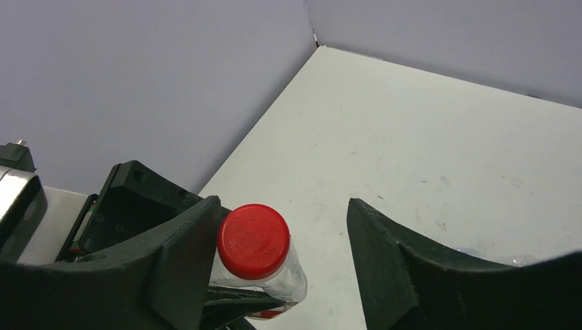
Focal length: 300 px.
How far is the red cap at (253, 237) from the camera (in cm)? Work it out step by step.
Actual size ≈ 3.1 cm
Opposite edges: (253, 204), (253, 279)
Size in pixels = 279 - 204 = 75 px
Depth = focal length × actual size / size in pixels = 300 × 3.1 / 75 = 12.4 cm
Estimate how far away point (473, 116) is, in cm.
64.0
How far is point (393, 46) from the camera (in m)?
0.75
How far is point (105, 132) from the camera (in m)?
0.53
